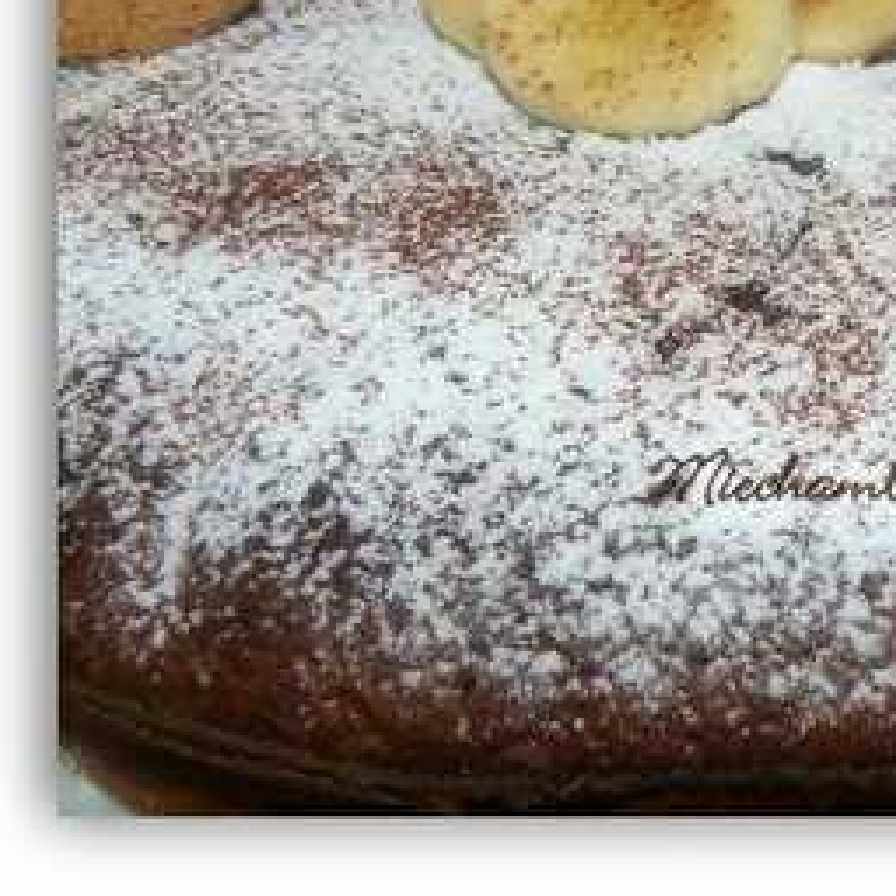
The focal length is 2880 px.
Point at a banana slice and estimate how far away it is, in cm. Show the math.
Pixel: (642, 22)
Opposite edges: (484, 36), (792, 8)
Apparent span = sqrt((792 - 484)^2 + (36 - 8)^2) = 309 px
Actual span: about 3.7 cm
Depth = focal length * actual span / apparent span = 2880 * 3.7 / 309 = 34.5 cm
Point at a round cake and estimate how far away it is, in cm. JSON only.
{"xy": [817, 393], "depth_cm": 31.4}
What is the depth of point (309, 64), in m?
0.364
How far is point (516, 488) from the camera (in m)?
0.306
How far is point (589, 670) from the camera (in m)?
0.296
